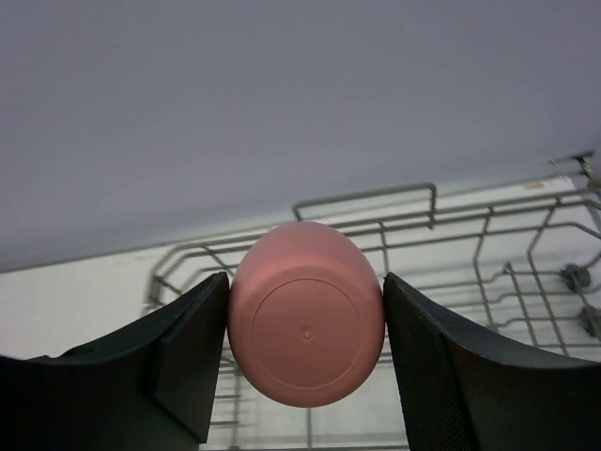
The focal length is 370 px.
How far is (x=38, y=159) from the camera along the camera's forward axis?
48.9 cm

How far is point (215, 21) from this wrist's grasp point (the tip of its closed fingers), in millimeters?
308

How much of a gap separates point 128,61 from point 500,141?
46.1cm

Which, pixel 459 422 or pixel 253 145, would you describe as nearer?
pixel 459 422

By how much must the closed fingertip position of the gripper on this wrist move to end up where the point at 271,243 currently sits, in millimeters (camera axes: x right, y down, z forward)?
(-12, -13, -14)

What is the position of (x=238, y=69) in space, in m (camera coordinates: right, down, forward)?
(-0.073, -0.173, 0.391)

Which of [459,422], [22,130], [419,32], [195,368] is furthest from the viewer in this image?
[22,130]

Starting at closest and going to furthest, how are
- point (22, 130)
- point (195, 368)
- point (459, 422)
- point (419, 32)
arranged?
point (459, 422) < point (195, 368) < point (419, 32) < point (22, 130)

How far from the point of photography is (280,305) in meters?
0.121

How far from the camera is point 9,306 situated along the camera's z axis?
66.9 centimetres

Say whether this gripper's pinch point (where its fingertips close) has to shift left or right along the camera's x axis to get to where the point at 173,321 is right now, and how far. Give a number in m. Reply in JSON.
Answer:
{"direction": "left", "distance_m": 0.035}

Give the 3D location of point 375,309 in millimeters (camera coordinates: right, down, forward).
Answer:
(23, 26, 124)

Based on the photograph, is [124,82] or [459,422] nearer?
[459,422]

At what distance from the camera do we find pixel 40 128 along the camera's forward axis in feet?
1.465

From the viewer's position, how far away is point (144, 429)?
79 millimetres

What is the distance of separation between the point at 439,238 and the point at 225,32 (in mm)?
379

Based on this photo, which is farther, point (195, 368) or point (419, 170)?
point (419, 170)

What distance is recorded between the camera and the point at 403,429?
42.1 centimetres

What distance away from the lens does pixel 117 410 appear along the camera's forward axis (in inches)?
2.72

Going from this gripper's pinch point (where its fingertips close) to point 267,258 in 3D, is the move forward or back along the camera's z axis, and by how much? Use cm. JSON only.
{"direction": "back", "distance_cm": 2.1}

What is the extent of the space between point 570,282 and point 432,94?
0.288m

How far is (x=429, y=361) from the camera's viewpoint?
8.6 cm

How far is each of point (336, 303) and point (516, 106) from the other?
440 millimetres

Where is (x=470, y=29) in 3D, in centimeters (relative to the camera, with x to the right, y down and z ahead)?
(16.1, -20.1, 36.3)

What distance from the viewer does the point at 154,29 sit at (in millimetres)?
353

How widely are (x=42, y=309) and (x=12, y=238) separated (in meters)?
0.137

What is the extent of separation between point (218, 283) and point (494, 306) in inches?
17.05
